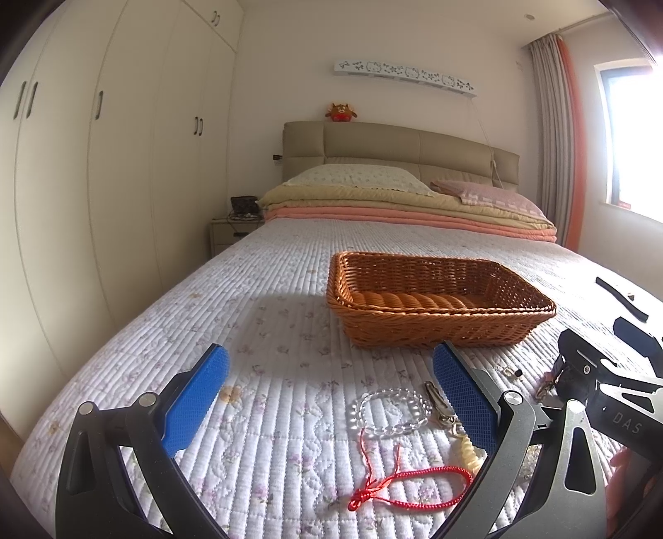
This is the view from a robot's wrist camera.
Could you estimate how far point [197, 146] is from the camera?
A: 6.37 meters
B: 0.60 meters
C: 1.32 meters
D: 2.90 meters

C

Could you estimate how far point [213, 170] is from the camera?
A: 1.60 meters
B: 1.12 meters

A

Could you estimate how far point [192, 420] is from the camera?
A: 0.07 meters
B: 0.04 meters

A

Could you estimate how far point [298, 91] is from the camera?
A: 1.57 meters
B: 2.83 meters
C: 5.09 meters
D: 0.87 meters

A

Could you estimate how far point [419, 139] is from the camera?
A: 6.74 meters
B: 1.55 meters
C: 14.08 meters
D: 3.23 meters

B

Could you estimate how far point [442, 149] is from the camera?
A: 0.73 meters
B: 1.55 meters

B

Give me the range from the camera to point [319, 175].
A: 0.81 meters
B: 1.17 meters

B

Straight-line distance, point [298, 91] to point [213, 170]?
A: 0.46 meters
B: 0.89 meters

B

